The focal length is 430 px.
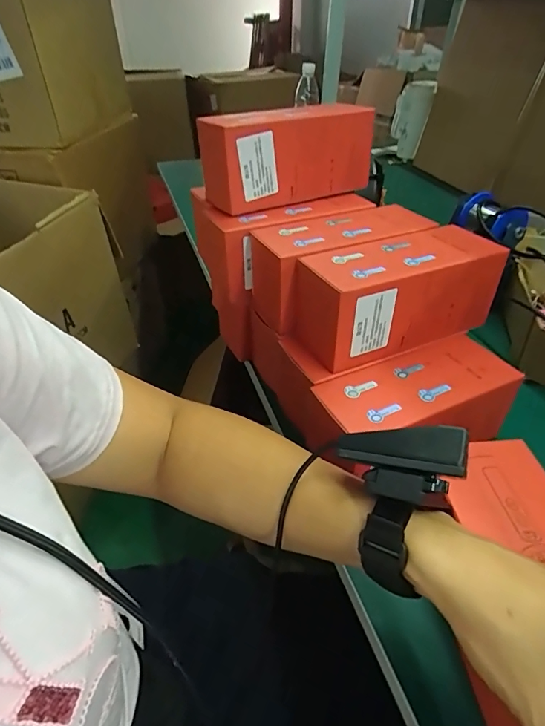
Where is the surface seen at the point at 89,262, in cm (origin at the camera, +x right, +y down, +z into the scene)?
(-42.8, -23.5, 100.3)

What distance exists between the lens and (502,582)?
20.6 cm

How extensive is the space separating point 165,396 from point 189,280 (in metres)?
1.26

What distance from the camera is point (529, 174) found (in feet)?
3.90

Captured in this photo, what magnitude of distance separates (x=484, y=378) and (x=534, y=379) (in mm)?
155

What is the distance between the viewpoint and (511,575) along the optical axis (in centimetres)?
20.9

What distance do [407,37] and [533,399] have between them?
2443 millimetres

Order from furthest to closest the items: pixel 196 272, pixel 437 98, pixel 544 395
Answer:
pixel 196 272 → pixel 437 98 → pixel 544 395

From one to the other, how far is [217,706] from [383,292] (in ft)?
1.67

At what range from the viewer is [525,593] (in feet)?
0.66

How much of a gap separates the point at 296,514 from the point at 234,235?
11.51 inches

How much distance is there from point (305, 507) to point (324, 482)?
0.02 meters

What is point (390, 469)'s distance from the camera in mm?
238

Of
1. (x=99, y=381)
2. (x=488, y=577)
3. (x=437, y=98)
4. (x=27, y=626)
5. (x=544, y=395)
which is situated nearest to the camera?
(x=27, y=626)

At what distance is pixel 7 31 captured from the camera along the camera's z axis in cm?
83.5

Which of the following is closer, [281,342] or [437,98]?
[281,342]

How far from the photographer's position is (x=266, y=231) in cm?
44.3

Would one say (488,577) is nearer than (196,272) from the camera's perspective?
Yes

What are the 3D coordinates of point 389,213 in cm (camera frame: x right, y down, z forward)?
(13.1, -16.7, 47.9)

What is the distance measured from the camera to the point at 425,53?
1.83m

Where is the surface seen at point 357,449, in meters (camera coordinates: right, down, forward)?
(0.049, 0.050, 0.248)

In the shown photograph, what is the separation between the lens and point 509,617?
19.6 centimetres

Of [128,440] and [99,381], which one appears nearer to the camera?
[99,381]
